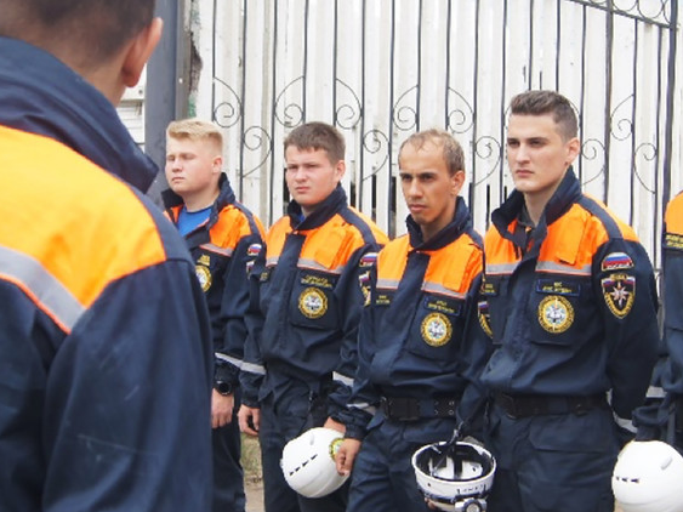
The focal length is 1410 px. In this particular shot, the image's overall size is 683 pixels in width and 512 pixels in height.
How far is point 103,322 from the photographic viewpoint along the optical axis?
5.84 ft

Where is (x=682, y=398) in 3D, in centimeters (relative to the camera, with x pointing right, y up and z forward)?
(107, -45, 445)

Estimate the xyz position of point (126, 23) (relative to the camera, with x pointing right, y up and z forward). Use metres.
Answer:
(-0.32, 0.34, 2.10)

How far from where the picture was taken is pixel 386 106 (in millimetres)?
8006

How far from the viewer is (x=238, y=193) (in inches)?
304

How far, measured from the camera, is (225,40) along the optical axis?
7.62 m

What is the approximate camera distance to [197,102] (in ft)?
24.8

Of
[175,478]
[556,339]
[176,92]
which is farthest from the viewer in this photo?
[176,92]

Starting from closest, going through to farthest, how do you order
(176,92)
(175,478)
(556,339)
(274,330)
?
1. (175,478)
2. (556,339)
3. (274,330)
4. (176,92)

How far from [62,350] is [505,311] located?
10.7 feet

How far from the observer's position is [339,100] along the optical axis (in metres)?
7.86

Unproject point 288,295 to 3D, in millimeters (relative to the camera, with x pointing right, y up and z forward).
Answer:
(-228, -169, 5990)

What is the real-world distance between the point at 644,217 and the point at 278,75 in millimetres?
2537

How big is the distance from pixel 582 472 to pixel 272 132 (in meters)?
3.67

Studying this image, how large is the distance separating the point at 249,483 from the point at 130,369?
6757mm

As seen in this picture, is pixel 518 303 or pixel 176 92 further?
pixel 176 92

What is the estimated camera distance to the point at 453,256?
5354 millimetres

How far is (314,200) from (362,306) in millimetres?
585

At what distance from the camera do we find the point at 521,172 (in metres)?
4.88

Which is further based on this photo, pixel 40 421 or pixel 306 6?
pixel 306 6

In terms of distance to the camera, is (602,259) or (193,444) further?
(602,259)

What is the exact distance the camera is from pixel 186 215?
661 centimetres

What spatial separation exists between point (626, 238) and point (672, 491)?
0.96m
